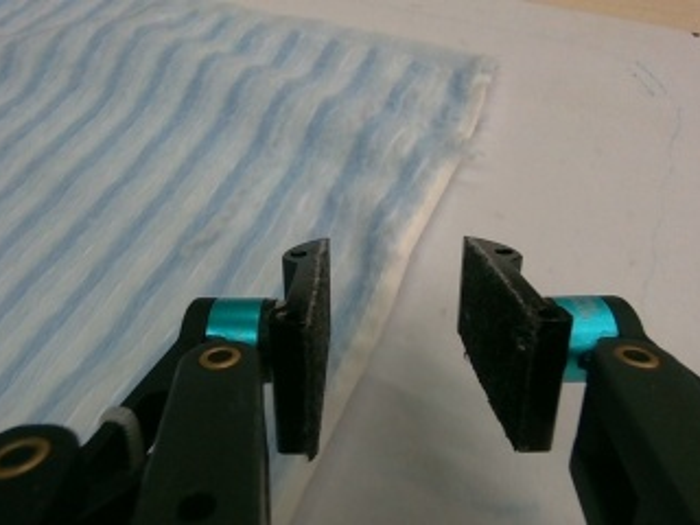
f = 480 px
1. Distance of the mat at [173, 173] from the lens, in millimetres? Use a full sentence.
The distance from the camera to the mat at [173, 173] is 166 mm.
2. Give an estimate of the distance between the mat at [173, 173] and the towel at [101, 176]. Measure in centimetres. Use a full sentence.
The real-world distance between the mat at [173, 173] and the towel at [101, 176] is approximately 2.6 cm.
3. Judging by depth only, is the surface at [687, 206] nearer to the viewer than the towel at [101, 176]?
yes
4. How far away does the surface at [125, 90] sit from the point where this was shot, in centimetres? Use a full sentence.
The surface at [125, 90] appears at a camera distance of 19.4 cm.
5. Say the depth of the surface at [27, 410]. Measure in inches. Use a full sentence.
In this image, the depth of the surface at [27, 410] is roughly 4.8 in.
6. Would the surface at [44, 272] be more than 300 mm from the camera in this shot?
no
